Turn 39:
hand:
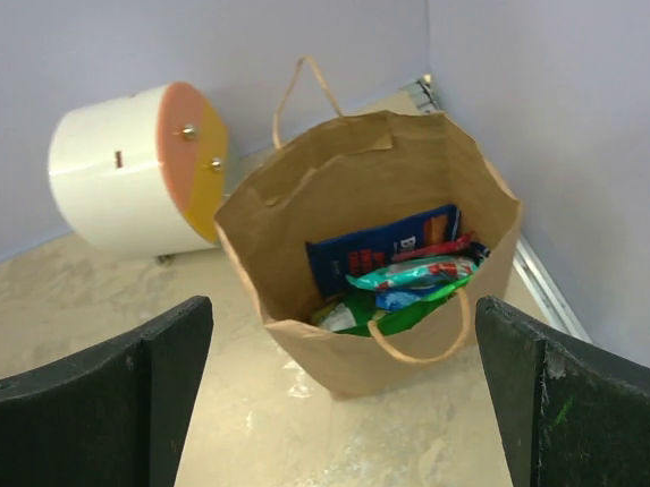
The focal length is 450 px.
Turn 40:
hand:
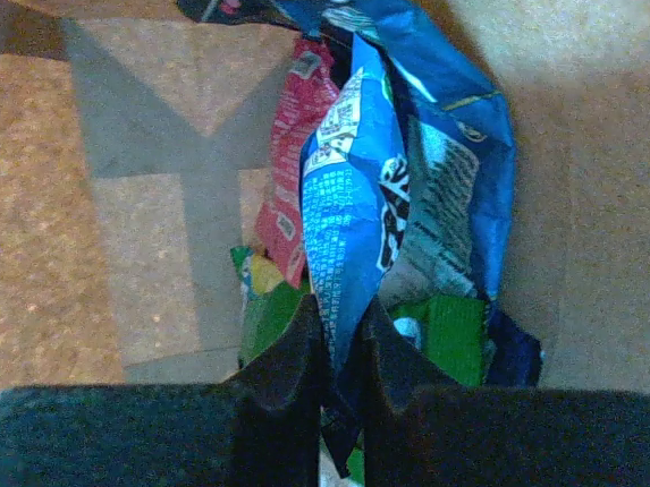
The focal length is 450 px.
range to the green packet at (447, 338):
14.1 centimetres.
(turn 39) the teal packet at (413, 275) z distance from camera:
50.2 centimetres.
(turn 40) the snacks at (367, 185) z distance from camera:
12.3 centimetres.
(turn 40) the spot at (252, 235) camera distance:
26.9 centimetres.
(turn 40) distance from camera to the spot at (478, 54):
14.5 centimetres.
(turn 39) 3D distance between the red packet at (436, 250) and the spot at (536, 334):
44.3 centimetres.
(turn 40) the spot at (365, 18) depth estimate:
14.0 centimetres.
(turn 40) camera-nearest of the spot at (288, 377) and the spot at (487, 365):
The spot at (288, 377).
